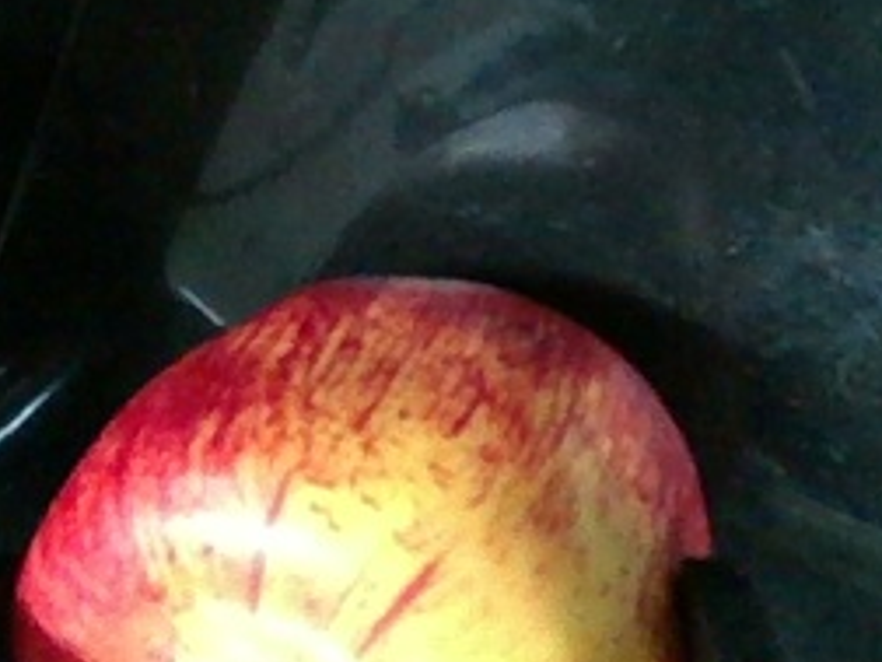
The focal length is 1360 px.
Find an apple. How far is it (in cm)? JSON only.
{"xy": [362, 618], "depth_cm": 12.2}
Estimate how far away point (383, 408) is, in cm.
13.3
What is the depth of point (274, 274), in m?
0.190
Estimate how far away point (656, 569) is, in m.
0.139
